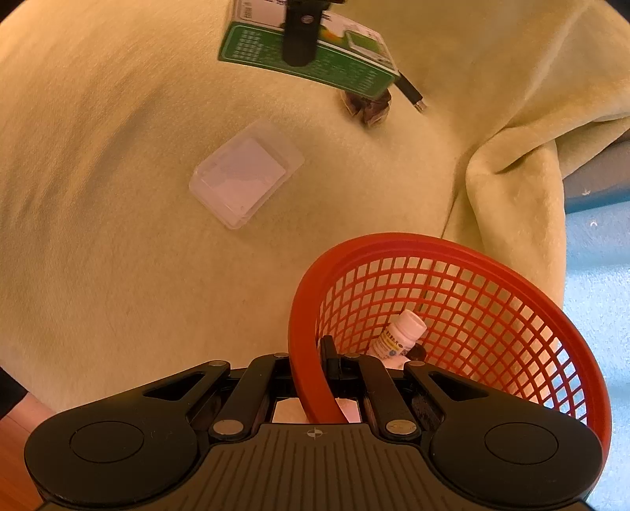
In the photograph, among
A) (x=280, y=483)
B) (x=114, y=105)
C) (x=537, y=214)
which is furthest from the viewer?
(x=537, y=214)

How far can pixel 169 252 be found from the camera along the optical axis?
197 mm

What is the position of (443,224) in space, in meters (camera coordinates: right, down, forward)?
(0.171, -0.052, 0.331)

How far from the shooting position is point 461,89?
30.0 cm

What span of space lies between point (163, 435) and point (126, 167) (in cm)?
20.5

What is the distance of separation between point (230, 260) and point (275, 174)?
81mm

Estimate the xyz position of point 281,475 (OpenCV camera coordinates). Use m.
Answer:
(-0.004, 0.038, 0.044)

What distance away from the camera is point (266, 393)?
0.244ft

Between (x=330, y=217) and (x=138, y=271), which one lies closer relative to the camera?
(x=138, y=271)

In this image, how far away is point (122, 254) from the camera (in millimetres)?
182

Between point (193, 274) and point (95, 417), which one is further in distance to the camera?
point (193, 274)

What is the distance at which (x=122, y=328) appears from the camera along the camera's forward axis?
0.18 m

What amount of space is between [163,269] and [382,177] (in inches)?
8.83

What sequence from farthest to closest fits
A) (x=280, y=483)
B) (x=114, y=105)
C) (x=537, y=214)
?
(x=537, y=214), (x=114, y=105), (x=280, y=483)

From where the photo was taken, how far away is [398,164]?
0.30 meters

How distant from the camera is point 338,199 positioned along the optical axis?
0.26 m

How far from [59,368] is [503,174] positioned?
47.4 cm

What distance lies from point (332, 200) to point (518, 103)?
0.904ft

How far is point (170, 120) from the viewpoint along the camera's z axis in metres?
0.20

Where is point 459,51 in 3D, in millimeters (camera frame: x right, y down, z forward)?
(223, -308, 293)

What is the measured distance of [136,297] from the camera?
0.18 m

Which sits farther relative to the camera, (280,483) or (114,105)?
(114,105)

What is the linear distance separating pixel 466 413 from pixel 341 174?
0.794 feet
